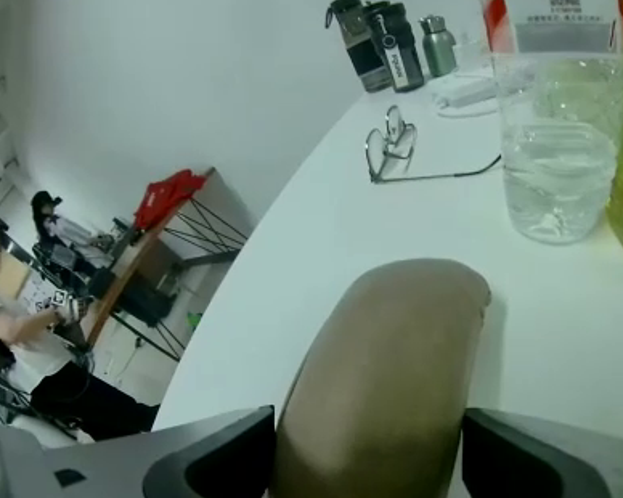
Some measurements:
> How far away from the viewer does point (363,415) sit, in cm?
7.0
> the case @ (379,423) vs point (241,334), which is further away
point (241,334)
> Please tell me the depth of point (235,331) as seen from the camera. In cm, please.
21.8
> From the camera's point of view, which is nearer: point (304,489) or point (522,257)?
point (304,489)
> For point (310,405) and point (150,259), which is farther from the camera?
point (150,259)
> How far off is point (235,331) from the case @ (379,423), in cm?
17.8
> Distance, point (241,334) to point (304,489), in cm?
15.7
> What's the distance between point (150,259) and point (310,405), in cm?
281.9
